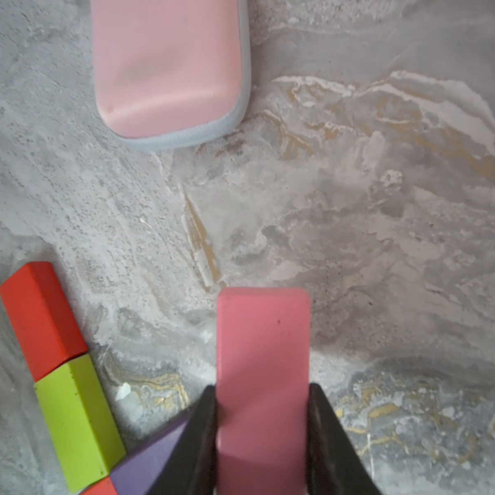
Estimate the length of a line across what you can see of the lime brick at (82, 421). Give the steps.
Real size ~ 3.5 cm
Endpoints: (50, 434), (110, 411)
Apparent size = sqrt((110 - 50)**2 + (434 - 411)**2) = 64 px
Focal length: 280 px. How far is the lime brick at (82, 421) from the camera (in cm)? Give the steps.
Distance from the camera = focal length * real size / apparent size = 280 * 3.5 / 64 = 15.3 cm
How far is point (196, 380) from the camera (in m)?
0.152
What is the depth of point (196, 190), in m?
0.156
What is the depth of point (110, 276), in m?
0.169
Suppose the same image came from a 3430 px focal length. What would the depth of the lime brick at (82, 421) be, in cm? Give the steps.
Distance from the camera = focal length * real size / apparent size = 3430 * 3.5 / 64 = 187.6 cm
